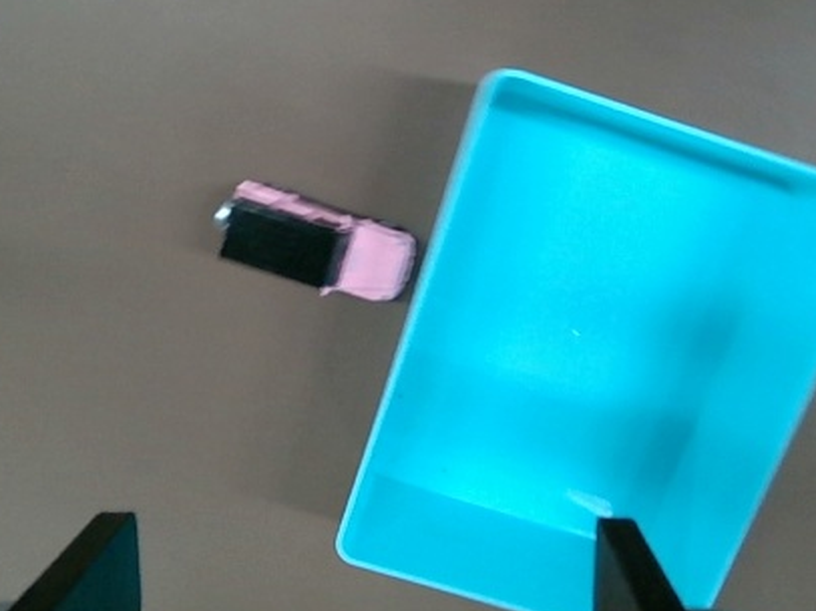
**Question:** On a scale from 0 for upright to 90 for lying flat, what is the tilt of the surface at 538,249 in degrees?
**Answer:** 89

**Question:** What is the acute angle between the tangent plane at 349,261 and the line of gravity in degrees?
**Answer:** 73

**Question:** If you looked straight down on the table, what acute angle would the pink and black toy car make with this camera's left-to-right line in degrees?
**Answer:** 17

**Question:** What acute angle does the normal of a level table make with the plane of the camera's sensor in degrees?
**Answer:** 75

